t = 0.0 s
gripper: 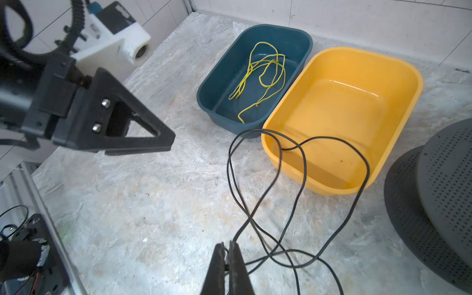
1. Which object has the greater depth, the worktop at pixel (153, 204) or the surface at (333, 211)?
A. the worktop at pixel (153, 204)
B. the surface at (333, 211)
A. the worktop at pixel (153, 204)
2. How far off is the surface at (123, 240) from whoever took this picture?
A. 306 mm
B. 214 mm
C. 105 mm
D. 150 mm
A. 306 mm
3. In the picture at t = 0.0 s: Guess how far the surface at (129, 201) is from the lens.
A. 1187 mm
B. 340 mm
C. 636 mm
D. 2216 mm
B. 340 mm
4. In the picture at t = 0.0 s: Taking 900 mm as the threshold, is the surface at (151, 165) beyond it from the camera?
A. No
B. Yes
A. No
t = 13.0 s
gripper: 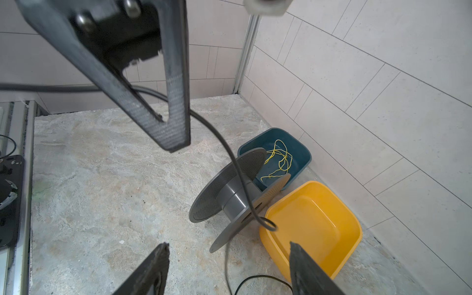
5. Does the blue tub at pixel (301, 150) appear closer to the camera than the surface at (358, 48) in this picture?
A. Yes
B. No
B. No
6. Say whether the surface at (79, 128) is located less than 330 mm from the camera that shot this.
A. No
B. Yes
A. No
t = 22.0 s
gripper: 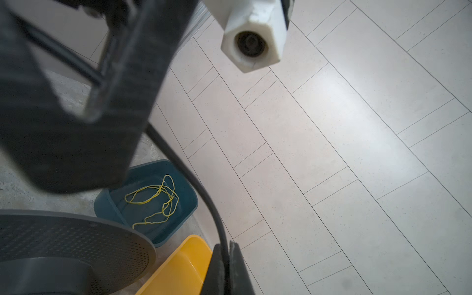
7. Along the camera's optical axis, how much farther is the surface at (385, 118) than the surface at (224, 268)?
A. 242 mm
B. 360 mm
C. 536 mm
B. 360 mm
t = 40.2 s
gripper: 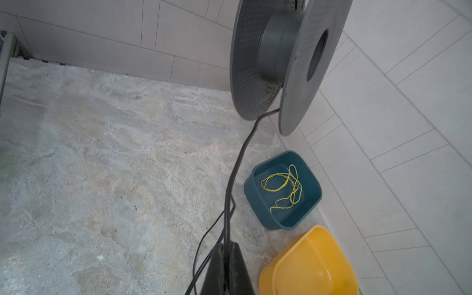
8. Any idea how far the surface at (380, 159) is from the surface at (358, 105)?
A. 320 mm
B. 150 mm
B. 150 mm
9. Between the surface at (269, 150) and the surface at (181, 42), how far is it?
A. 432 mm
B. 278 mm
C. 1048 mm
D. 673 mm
A. 432 mm
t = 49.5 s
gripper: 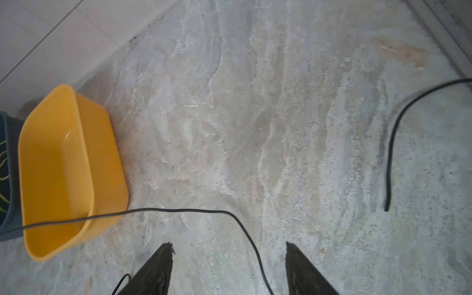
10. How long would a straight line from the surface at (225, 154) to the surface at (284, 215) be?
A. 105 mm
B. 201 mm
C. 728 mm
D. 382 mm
A. 105 mm
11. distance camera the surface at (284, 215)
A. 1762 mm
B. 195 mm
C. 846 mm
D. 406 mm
B. 195 mm
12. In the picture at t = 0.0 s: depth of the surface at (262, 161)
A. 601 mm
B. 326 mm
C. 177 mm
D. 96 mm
B. 326 mm
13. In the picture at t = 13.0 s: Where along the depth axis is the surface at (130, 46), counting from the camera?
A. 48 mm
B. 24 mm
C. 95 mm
C. 95 mm
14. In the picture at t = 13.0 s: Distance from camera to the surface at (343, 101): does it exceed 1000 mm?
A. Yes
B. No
B. No
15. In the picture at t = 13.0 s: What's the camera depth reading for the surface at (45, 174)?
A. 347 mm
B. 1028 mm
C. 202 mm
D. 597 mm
A. 347 mm
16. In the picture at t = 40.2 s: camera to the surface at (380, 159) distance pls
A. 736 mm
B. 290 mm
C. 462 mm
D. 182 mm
C. 462 mm
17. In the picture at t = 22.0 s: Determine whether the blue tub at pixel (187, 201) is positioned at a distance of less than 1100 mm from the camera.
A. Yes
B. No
A. Yes
